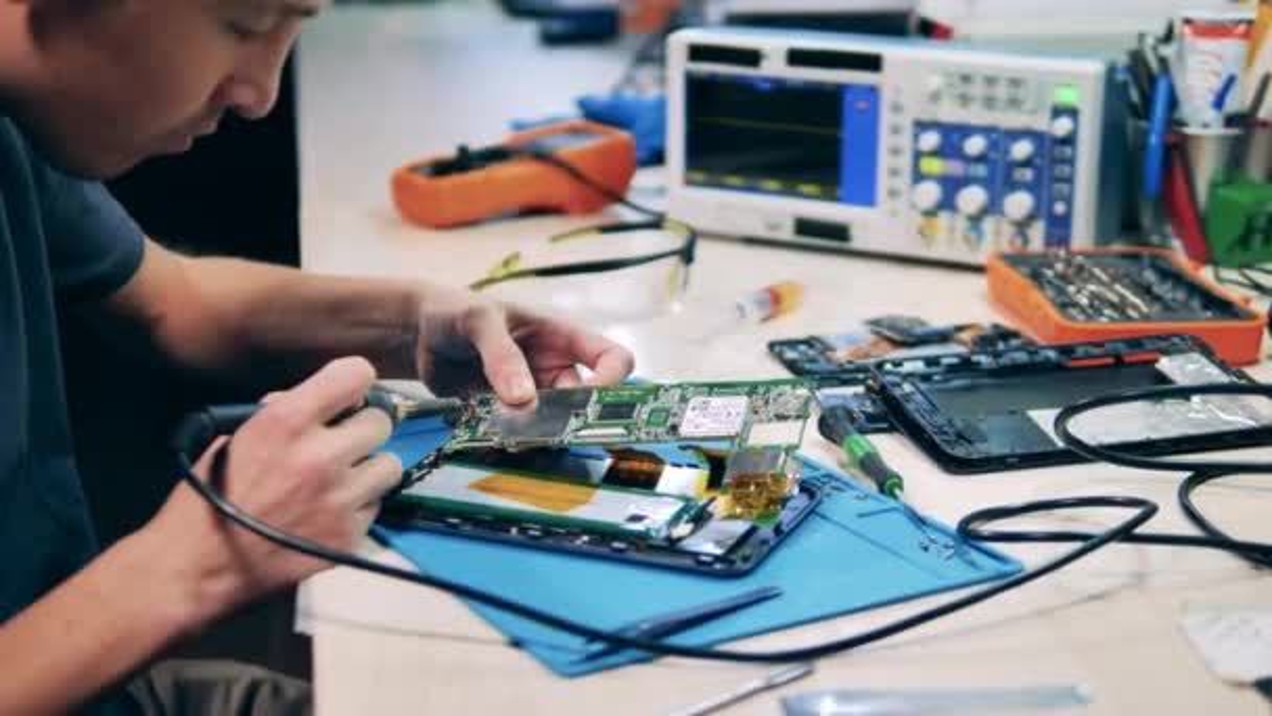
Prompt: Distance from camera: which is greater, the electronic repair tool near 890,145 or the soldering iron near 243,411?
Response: The electronic repair tool

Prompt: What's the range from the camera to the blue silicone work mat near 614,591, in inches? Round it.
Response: 44 inches

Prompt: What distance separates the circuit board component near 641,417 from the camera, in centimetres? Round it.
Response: 122 centimetres

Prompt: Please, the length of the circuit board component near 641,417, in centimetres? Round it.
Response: 19 centimetres

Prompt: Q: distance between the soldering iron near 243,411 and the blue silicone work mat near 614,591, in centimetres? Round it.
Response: 23 centimetres

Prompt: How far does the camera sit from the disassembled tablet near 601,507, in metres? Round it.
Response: 1.17 metres

